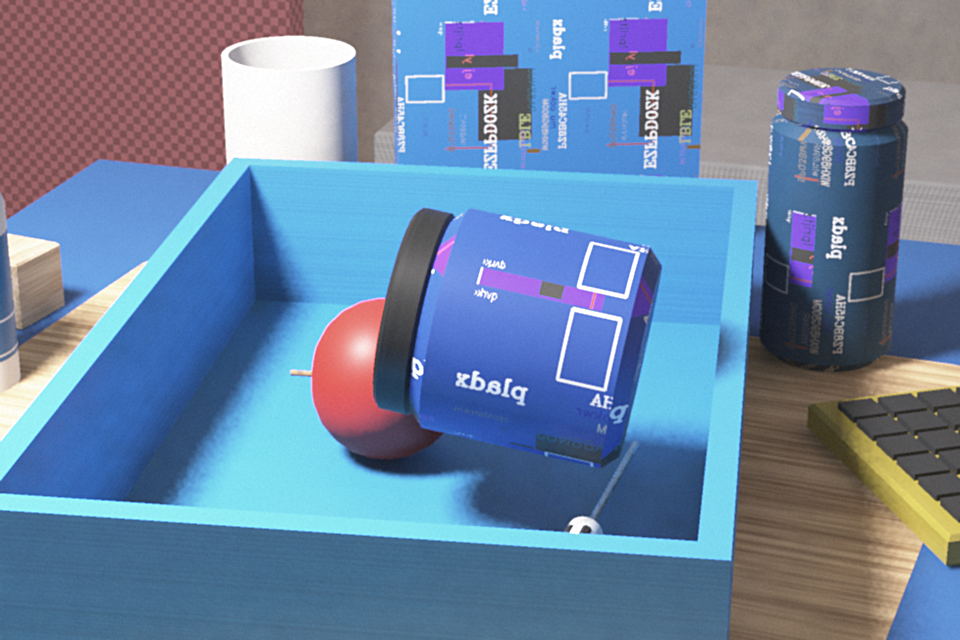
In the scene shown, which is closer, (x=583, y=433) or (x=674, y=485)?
(x=583, y=433)

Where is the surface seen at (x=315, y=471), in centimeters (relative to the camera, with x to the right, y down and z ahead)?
(-6.9, 6.4, 88.3)

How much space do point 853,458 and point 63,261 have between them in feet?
1.505

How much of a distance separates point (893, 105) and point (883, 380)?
0.426ft

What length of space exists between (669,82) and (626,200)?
106mm

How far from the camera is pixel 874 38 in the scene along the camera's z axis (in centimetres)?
379.5

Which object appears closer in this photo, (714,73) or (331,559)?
(331,559)

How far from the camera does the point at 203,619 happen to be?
27.59 inches

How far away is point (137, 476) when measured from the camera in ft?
2.871

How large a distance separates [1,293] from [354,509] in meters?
0.213

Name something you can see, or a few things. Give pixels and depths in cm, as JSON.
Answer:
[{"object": "jar", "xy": [833, 218], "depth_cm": 95.0}]

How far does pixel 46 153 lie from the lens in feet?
10.005

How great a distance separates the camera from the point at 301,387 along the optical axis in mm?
962

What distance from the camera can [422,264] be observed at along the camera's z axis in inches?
30.87

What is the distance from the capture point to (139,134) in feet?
9.818

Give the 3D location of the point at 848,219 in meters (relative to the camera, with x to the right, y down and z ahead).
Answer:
(0.167, -0.046, 0.950)

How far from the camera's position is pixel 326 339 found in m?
0.872

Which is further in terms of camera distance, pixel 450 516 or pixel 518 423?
pixel 450 516
